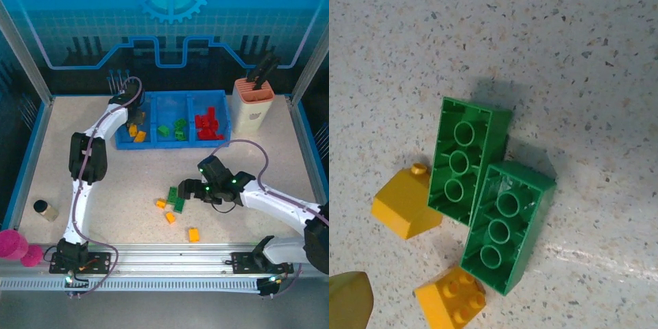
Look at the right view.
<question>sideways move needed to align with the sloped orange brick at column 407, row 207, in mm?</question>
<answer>left: 64 mm</answer>
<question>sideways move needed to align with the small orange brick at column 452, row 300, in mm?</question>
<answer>left: 37 mm</answer>
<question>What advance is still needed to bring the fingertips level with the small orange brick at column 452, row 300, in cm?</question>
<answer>5.8 cm</answer>
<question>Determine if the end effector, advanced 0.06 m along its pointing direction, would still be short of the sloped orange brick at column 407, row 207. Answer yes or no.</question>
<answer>yes</answer>
